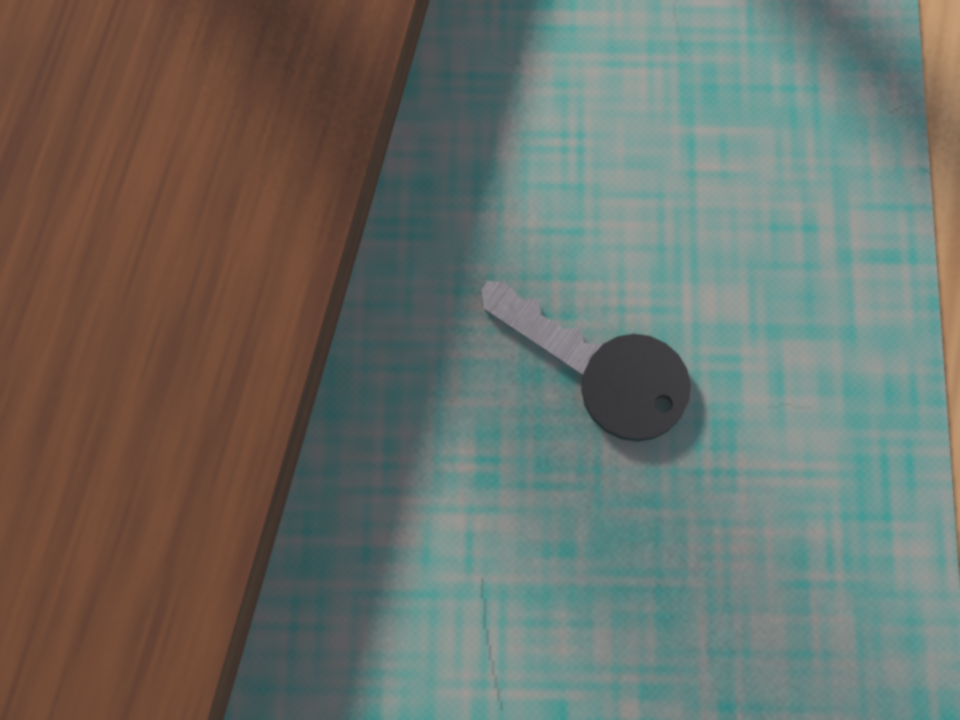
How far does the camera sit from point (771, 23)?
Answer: 34 cm
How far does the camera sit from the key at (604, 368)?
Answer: 31 cm
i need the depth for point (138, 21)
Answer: 32 cm
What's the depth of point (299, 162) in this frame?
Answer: 31 cm
